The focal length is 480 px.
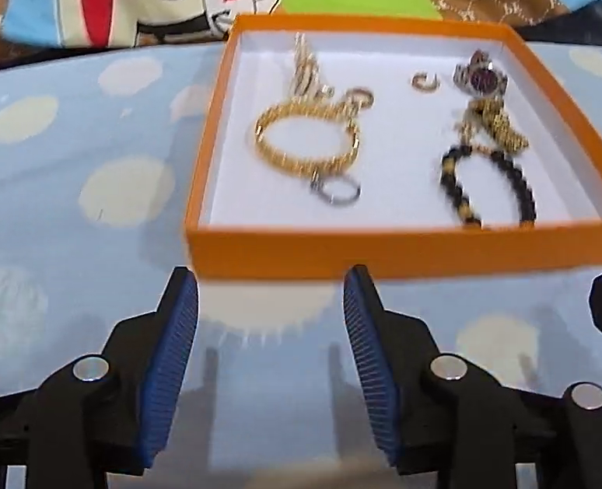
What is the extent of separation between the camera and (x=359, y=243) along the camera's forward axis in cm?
17.9

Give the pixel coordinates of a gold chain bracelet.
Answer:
(302, 142)

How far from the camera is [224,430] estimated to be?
157 mm

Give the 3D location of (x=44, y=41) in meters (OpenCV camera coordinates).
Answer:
(-0.230, -0.173, 0.355)

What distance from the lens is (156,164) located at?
0.244 meters

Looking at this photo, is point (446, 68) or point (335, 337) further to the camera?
point (446, 68)

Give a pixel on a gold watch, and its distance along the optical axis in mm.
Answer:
[491,123], 264 mm

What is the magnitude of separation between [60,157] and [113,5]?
0.645 ft

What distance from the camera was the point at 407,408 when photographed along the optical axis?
0.077m

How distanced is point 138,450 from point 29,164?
23.0 centimetres

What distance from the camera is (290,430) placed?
0.158 m

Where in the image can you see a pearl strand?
(309,71)

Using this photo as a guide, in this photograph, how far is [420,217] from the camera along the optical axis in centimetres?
22.2

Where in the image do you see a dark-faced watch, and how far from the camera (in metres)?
[481,74], 0.286 metres

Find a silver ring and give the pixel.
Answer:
(334,191)

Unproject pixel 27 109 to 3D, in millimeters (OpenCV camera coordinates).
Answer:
(-187, -86, 280)

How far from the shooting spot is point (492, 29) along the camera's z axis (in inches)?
12.32

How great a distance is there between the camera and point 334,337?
0.596 ft

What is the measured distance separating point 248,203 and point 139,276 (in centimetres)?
6.2

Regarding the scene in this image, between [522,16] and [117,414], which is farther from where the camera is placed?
[522,16]

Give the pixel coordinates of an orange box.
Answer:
(413, 249)

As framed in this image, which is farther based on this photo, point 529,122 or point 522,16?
point 522,16
